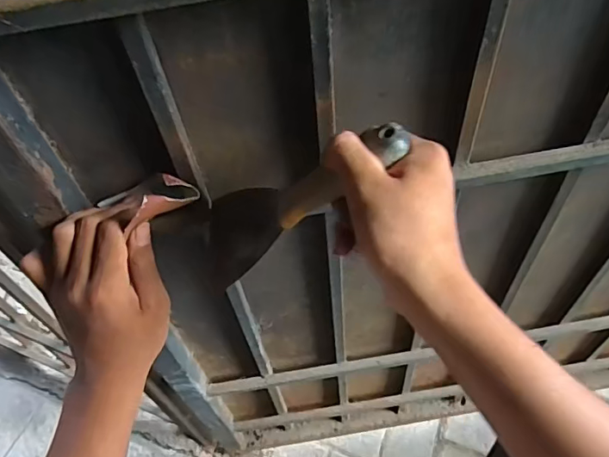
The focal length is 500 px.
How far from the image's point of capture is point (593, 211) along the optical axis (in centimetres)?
54.3

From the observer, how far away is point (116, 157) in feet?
1.283

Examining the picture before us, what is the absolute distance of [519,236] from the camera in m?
0.567

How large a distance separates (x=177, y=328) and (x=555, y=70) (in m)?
0.485

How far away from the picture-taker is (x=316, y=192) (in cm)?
34.0

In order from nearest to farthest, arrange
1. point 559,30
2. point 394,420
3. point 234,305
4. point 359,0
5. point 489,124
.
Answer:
point 359,0
point 559,30
point 489,124
point 234,305
point 394,420

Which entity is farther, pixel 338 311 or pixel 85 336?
pixel 338 311

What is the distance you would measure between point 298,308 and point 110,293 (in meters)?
0.300

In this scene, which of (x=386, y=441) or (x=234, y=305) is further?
(x=386, y=441)

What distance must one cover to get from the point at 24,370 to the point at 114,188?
2.580 ft

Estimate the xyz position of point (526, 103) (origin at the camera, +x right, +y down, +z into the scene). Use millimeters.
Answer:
(181, -101, 409)

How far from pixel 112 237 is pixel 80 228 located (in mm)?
29

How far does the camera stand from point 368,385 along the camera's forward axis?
0.900m

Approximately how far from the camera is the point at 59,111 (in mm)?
347

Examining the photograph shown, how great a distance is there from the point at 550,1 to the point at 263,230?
0.250m

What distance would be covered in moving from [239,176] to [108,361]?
0.182m

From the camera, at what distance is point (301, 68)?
34.3 centimetres

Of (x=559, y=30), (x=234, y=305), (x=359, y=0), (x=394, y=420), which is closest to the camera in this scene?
(x=359, y=0)

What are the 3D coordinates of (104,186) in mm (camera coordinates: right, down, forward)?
(-166, -35, 411)

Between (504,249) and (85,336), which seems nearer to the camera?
(85,336)

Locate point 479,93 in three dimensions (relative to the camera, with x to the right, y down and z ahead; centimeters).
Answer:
(12.9, -9.9, 37.0)

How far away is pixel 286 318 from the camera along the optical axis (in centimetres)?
64.2

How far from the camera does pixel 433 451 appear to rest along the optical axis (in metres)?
1.028
